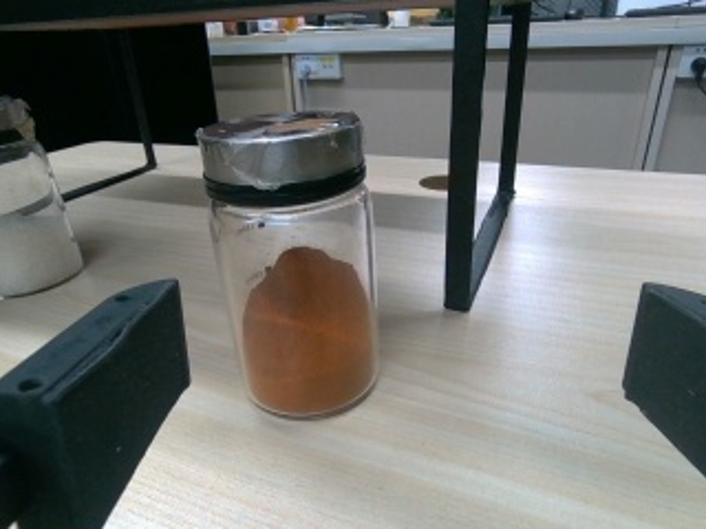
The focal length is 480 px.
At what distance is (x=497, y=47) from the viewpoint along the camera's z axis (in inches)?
55.21

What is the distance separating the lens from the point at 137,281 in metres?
0.344

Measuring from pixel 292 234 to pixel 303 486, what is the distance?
0.096m

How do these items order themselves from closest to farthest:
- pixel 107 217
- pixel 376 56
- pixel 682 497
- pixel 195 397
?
pixel 682 497
pixel 195 397
pixel 107 217
pixel 376 56

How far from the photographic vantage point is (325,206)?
0.178m

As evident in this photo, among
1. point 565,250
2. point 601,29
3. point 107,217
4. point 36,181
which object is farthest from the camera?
point 601,29

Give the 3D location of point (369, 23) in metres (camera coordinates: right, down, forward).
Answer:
(0.067, -0.971, 1.921)

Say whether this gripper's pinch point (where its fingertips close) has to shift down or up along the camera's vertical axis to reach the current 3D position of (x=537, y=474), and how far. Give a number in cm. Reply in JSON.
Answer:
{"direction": "down", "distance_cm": 7.5}

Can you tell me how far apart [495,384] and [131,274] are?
267 mm

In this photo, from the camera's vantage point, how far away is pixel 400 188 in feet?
1.674

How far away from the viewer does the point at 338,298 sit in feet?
0.636

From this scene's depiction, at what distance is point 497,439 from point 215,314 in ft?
0.595

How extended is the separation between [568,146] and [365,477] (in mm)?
1539

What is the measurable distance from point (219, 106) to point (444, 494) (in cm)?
196.0

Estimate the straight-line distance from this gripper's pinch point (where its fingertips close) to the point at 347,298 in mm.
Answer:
86

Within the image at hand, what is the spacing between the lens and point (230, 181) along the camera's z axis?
0.566 ft

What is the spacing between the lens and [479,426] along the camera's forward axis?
207 millimetres

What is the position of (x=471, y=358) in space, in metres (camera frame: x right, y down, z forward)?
(0.062, 0.049, 0.250)

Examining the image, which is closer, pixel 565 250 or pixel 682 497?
pixel 682 497

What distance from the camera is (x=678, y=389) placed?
0.263 ft

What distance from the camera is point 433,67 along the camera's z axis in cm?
153.7

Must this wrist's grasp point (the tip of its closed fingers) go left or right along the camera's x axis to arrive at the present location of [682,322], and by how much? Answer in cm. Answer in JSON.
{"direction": "right", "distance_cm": 4.4}

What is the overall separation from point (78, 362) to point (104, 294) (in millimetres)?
294

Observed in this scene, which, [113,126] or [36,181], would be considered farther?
[113,126]

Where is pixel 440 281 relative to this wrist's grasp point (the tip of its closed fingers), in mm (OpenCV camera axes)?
(49, 5, 214)

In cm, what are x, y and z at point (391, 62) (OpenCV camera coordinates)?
(12.8, -66.7, 158.1)

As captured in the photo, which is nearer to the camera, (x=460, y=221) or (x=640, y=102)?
(x=460, y=221)
